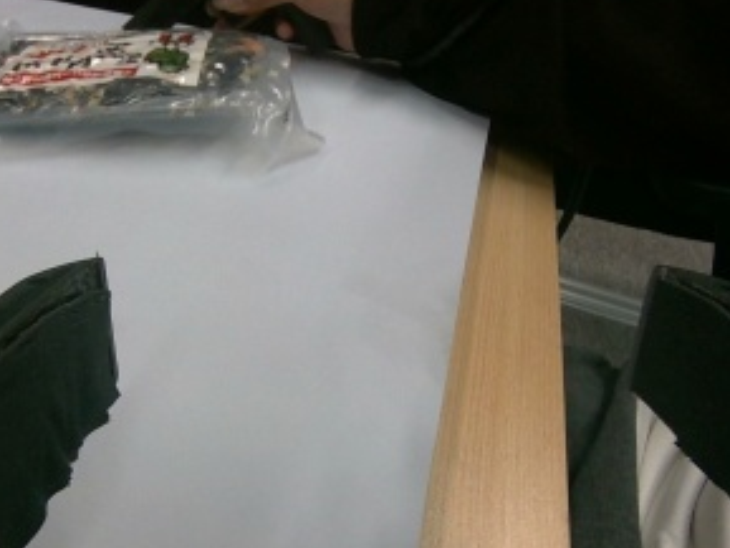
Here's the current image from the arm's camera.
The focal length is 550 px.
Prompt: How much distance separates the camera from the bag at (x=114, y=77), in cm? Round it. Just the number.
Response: 29

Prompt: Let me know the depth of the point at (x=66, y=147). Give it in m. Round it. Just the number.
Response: 0.28

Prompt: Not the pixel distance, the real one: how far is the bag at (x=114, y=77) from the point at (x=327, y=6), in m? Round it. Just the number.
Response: 0.16

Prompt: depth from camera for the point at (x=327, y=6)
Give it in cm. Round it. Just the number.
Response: 38

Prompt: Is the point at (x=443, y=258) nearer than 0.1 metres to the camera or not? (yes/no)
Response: no

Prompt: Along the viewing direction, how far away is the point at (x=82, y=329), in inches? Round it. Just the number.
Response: 3

